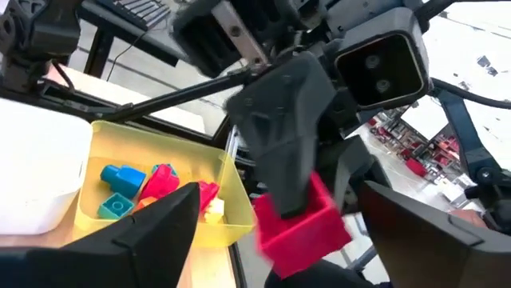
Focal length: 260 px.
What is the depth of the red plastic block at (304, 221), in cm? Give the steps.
True size ≈ 3.2 cm
Edge pixels: (258, 245), (336, 206)
Apparent size = √((336 - 258)² + (245 - 206)²) = 87 px
Depth = focal length × true size / apparent size = 260 × 3.2 / 87 = 9.6 cm
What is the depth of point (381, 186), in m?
0.099
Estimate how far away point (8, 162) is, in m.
0.305
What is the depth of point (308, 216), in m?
0.093
